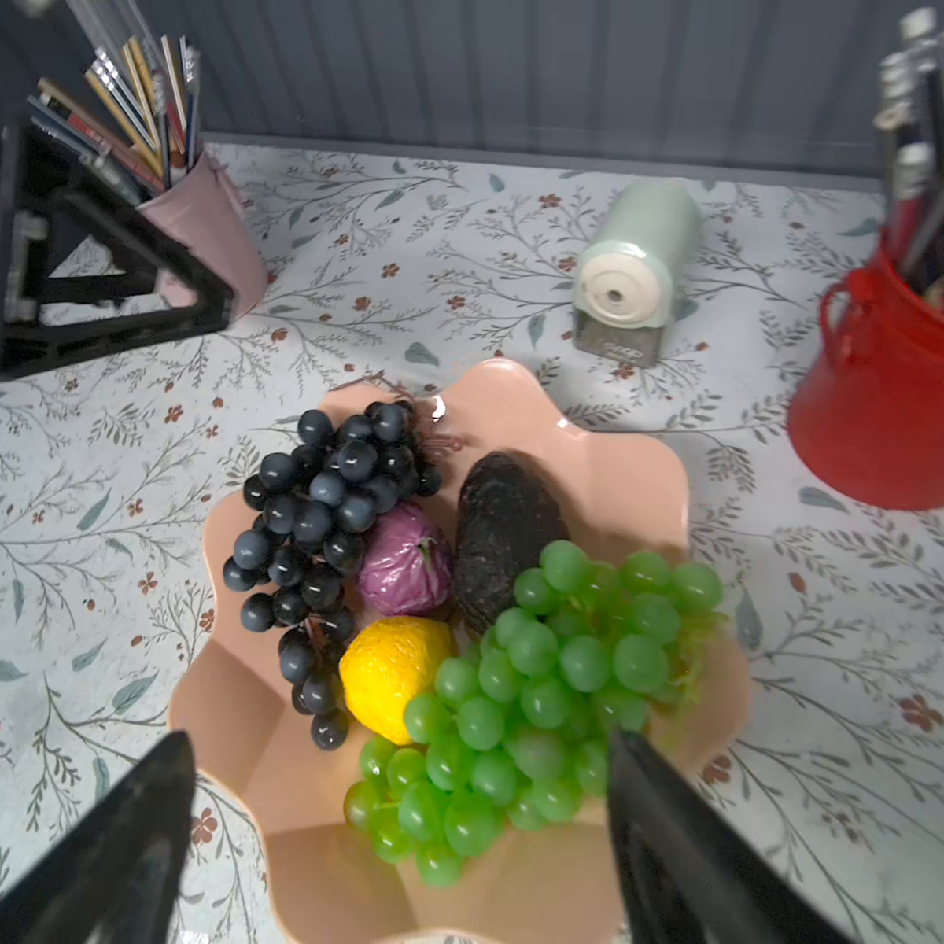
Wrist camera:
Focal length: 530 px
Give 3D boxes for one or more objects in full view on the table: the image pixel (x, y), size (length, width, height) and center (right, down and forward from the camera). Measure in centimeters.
1. pale green pencil sharpener: [627, 290]; [6.2, 5.7, 8.8]; [9.9, -10.5, 33.8] cm

